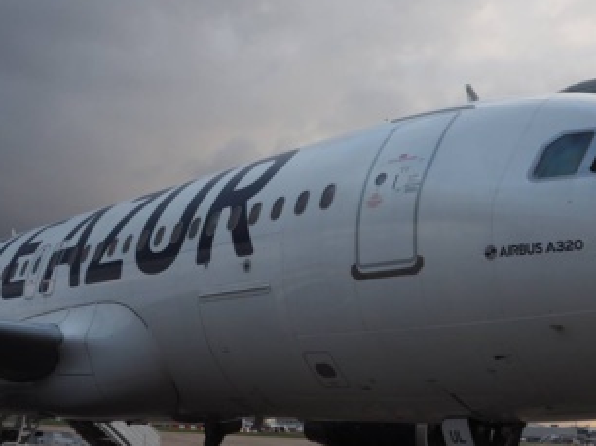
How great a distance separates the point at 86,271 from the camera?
13.5 metres

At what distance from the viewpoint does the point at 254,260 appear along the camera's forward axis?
33.3ft

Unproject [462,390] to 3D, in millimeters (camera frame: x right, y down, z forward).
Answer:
(1275, 1296, 8379)

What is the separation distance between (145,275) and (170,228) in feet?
1.91

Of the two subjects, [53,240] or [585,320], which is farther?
[53,240]

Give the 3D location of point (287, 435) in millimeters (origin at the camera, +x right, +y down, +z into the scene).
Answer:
(-710, 14532, 74760)

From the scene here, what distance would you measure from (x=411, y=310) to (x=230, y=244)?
281cm

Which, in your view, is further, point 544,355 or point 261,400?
point 261,400

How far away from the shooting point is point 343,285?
896 cm

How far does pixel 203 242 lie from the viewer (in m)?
11.2

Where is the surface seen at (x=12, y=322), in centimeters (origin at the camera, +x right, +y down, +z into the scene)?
(-363, 126, 1402)

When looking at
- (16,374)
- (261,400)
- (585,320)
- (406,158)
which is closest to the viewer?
(585,320)

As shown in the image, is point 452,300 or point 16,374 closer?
point 452,300

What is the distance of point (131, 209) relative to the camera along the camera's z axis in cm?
1388

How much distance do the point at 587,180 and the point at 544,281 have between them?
2.59 ft

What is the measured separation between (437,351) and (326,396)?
1.85 metres

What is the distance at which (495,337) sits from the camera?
7832 millimetres

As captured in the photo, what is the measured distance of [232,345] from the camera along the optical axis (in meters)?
10.5

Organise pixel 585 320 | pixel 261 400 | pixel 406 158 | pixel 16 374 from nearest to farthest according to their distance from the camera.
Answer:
pixel 585 320 → pixel 406 158 → pixel 261 400 → pixel 16 374

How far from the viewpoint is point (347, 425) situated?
1235 cm

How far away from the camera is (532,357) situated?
25.3 feet

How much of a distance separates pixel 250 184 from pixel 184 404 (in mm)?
2741

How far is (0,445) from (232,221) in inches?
635
